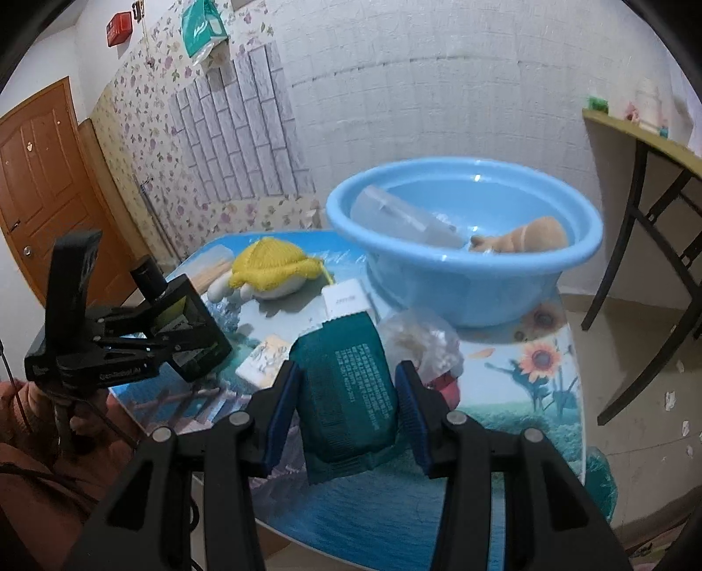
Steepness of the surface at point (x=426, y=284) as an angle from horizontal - 74°
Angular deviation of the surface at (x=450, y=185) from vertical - 27°
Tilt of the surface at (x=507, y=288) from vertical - 16°
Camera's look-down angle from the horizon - 36°
